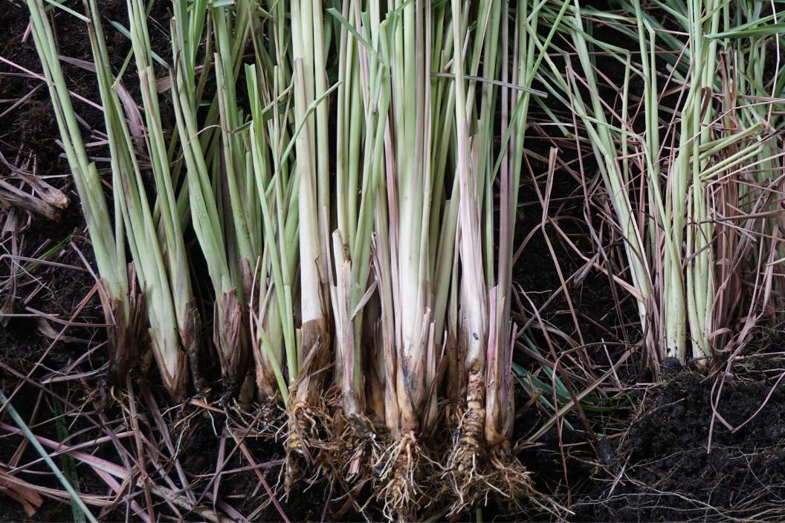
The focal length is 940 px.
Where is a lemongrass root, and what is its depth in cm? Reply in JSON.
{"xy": [468, 450], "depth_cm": 61.5}
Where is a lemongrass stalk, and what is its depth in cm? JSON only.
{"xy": [200, 177], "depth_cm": 65.6}
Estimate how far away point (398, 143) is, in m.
0.65
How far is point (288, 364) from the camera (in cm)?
64.4
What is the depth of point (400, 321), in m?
0.63
